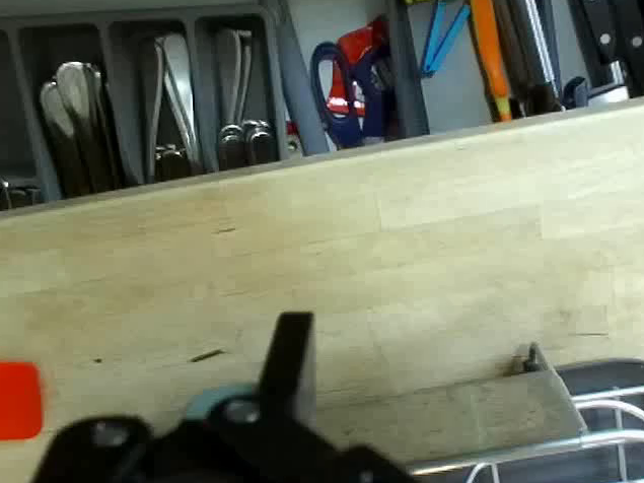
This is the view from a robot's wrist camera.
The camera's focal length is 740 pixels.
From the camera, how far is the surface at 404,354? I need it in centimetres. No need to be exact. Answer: approx. 45 centimetres
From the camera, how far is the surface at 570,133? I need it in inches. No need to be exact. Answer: approx. 16 inches
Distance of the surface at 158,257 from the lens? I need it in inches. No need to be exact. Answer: approx. 17 inches
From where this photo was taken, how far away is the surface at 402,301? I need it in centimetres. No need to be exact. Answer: approx. 44 centimetres
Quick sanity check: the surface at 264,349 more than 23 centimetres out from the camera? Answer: yes
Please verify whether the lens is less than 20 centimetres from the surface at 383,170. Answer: no
